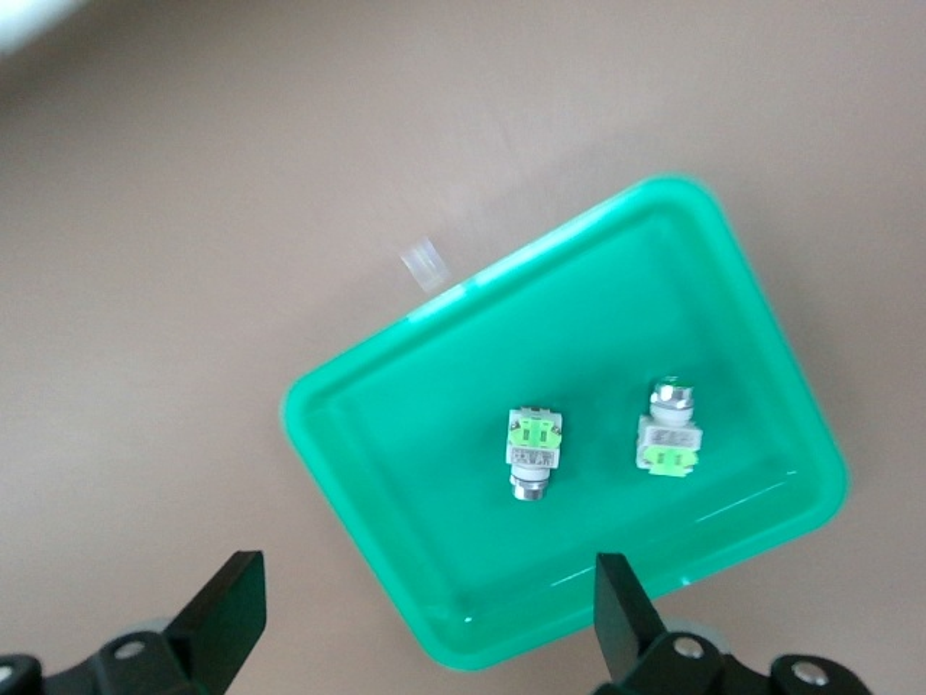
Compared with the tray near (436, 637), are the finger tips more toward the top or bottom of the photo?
top
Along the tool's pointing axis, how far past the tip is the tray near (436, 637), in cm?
24.8
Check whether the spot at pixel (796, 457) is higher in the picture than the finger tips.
yes
